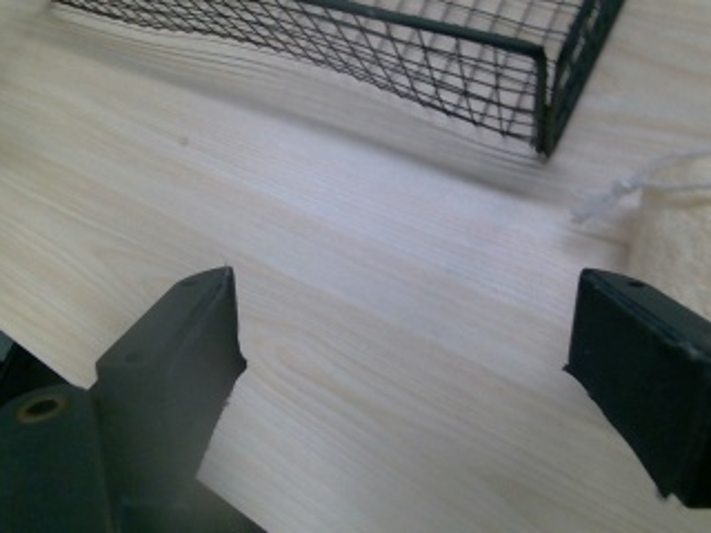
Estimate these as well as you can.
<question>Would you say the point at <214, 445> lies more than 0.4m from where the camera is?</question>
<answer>no</answer>
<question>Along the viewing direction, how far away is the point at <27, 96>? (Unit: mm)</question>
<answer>333mm</answer>
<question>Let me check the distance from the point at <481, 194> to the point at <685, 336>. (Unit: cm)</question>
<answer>14.8cm</answer>
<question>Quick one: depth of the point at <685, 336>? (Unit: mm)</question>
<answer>70mm</answer>
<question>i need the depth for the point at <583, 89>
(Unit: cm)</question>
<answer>20.5cm</answer>
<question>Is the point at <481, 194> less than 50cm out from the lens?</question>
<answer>yes</answer>
